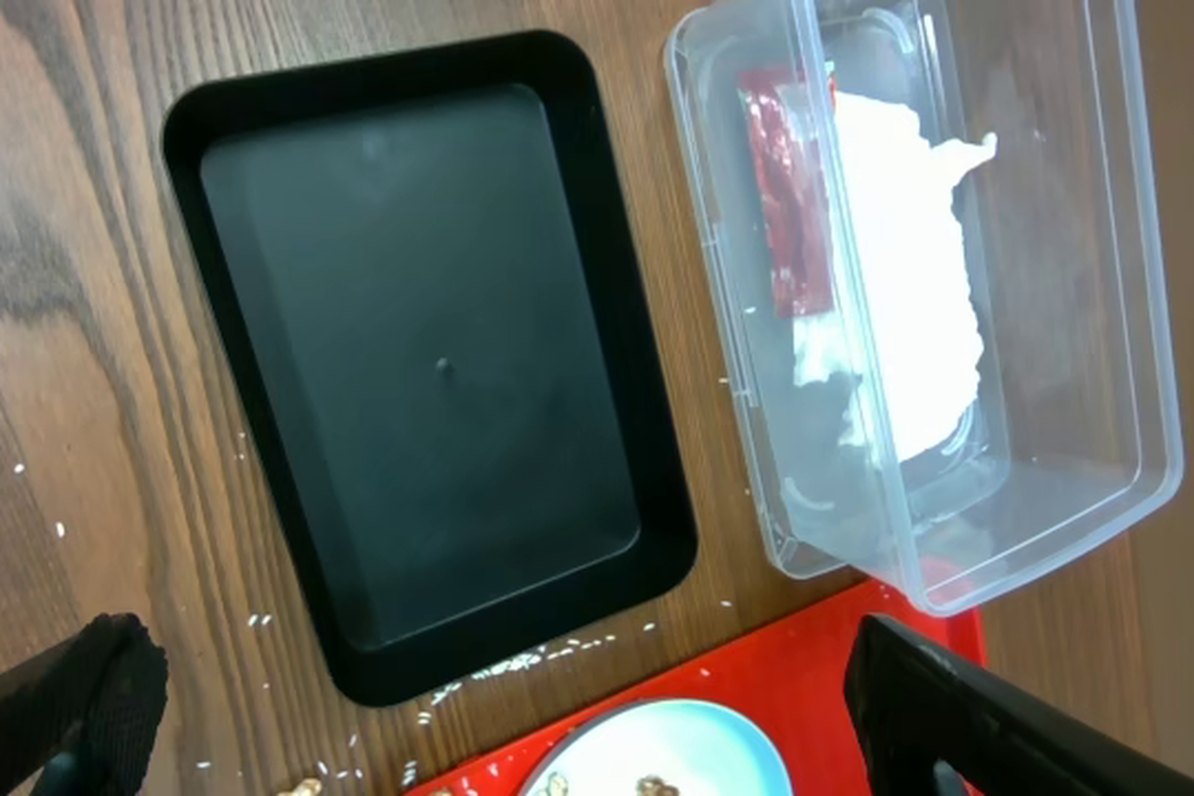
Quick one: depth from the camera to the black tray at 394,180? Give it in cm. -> 33.8
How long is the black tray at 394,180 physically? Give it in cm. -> 28.5
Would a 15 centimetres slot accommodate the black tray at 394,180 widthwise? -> no
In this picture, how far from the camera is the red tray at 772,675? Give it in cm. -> 42.6
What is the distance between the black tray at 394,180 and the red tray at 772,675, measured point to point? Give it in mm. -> 353
